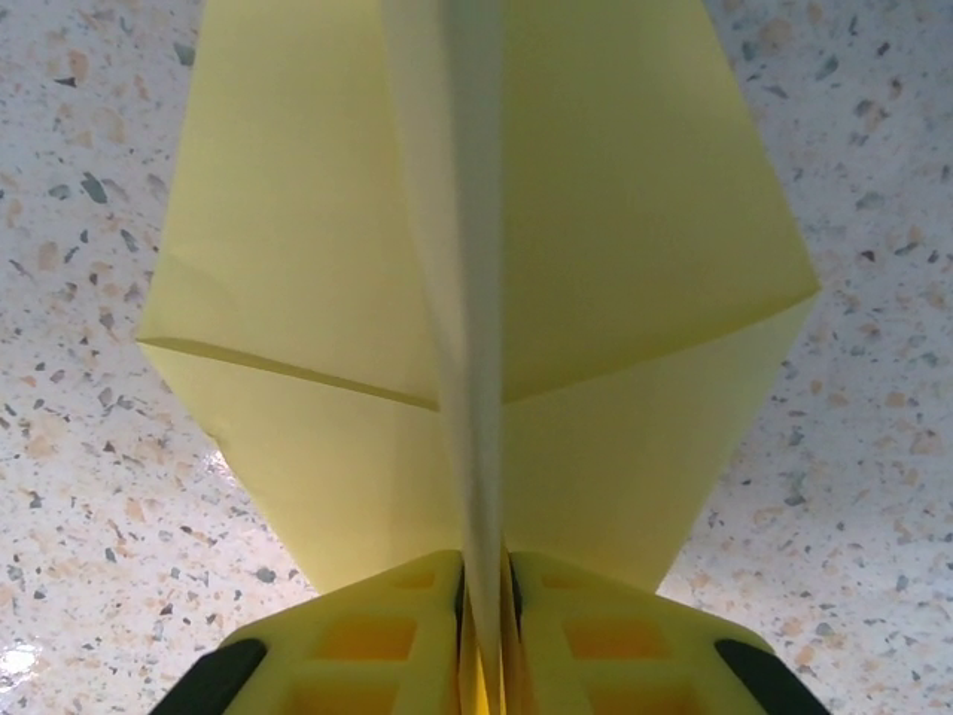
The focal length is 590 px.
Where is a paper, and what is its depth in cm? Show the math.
Position in the image: (484, 286)
Opposite edges: (148, 353), (783, 353)
Size in the image = 783 - 148 = 635 px
Actual size ≈ 10.6 cm
Distance = focal length · actual size / size in the image = 590 · 10.6 / 635 = 9.8 cm
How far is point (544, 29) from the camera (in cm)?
8.2
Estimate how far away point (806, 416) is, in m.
0.097
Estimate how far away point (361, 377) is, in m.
0.098
